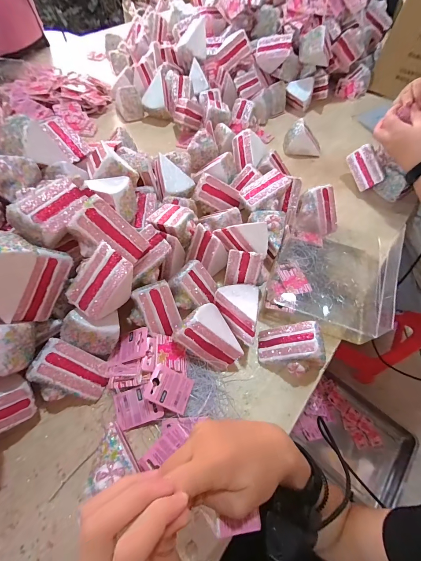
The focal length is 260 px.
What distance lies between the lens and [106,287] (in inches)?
11.88

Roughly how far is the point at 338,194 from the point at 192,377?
51.5cm

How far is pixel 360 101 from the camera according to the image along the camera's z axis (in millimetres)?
808

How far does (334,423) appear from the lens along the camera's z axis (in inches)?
37.73

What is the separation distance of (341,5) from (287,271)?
70.1 cm

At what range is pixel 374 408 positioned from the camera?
0.958 meters

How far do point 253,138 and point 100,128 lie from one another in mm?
376

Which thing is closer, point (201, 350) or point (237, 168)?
point (201, 350)

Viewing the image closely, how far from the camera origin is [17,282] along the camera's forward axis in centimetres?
27.0

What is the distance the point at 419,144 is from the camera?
1.526 feet

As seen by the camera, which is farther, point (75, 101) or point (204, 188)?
point (75, 101)

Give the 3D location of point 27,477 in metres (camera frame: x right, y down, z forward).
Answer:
(-0.208, 0.225, 0.288)

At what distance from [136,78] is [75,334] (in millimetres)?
664

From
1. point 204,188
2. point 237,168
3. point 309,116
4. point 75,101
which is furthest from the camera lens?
point 309,116

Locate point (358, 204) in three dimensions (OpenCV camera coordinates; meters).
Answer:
(0.323, -0.163, 0.578)

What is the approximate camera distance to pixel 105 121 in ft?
2.227

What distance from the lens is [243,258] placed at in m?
0.374

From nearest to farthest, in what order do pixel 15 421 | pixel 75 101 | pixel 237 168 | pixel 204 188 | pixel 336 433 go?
1. pixel 15 421
2. pixel 204 188
3. pixel 237 168
4. pixel 75 101
5. pixel 336 433

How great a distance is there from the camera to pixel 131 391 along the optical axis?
329mm

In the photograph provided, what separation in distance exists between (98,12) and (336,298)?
2713 millimetres

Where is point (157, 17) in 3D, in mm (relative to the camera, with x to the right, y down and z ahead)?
(-153, -755, 803)

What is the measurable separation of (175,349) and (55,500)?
0.208 metres

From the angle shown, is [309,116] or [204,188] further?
[309,116]
